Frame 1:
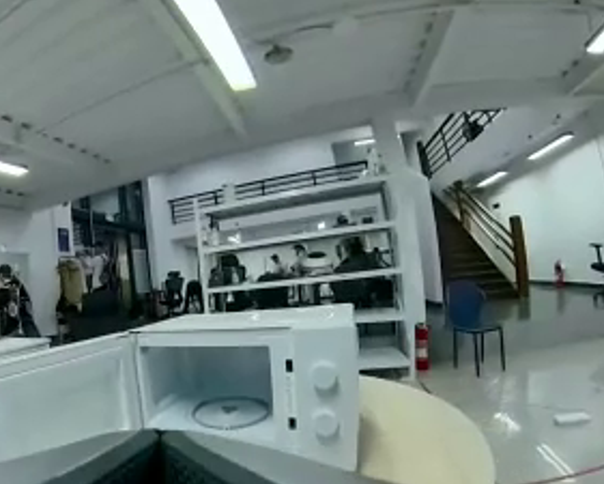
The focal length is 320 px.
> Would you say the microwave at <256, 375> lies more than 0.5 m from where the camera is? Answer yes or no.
yes
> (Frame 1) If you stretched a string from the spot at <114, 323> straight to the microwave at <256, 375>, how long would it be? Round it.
Somewhere around 1.7 m.
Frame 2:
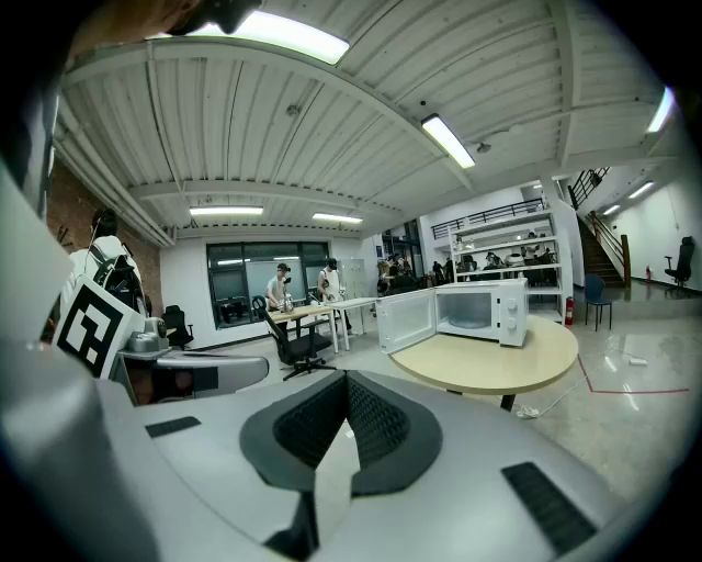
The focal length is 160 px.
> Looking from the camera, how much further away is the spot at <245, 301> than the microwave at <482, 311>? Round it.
It's 3.0 m deeper.
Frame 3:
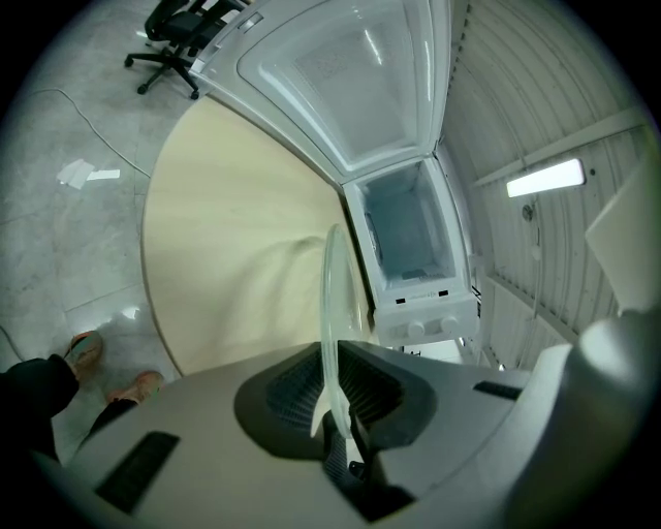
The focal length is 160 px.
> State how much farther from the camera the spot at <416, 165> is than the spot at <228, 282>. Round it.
Around 0.2 m deeper.
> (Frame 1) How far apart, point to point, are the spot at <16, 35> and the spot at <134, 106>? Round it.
roughly 1.4 m
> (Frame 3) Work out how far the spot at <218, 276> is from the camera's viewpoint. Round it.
I'd estimate 0.1 m.
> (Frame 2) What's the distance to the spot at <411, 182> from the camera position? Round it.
2.8 m or so.
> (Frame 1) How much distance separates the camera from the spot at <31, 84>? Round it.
Maybe 1.9 m.
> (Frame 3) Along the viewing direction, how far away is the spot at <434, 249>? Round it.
0.5 m, roughly.
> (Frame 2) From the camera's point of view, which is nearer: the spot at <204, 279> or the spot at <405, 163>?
The spot at <405, 163>, it seems.
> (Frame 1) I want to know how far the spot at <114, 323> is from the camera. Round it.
2.0 m or so.
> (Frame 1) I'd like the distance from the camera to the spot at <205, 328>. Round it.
About 0.6 m from the camera.
